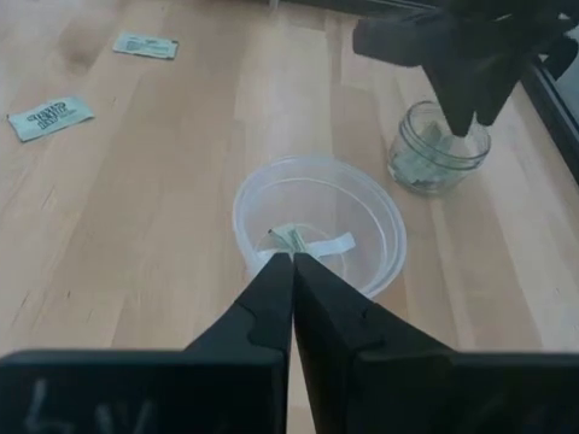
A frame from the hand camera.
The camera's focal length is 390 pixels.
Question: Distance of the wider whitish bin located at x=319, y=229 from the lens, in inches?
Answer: around 11.7 inches

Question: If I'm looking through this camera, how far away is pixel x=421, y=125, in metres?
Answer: around 0.341 metres

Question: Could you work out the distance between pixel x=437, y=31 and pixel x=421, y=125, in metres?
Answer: around 0.119 metres

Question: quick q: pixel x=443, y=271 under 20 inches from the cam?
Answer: yes

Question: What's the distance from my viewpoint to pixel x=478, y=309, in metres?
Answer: around 0.291 metres

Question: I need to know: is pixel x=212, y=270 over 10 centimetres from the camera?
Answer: yes

